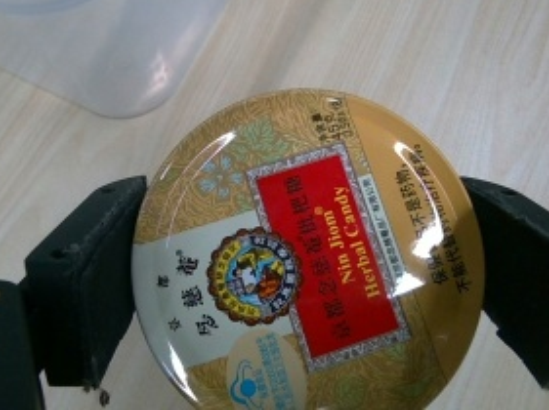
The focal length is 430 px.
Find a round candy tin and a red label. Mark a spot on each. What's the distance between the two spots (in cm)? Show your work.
Round candy tin: at (307, 266), depth ~ 7.8 cm
Red label: at (307, 198), depth ~ 8.0 cm
Offset in the image plane ~ 1.3 cm
Depth offset = 8.0 - 7.8 = 0.2 cm
Straight-line distance = sqrt(offset in the image plane**2 + depth offset**2) = sqrt(1.3**2 + 0.2**2) = 1.3 cm
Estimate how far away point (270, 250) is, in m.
0.08
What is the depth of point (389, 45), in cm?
21.9
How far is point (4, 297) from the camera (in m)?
0.06
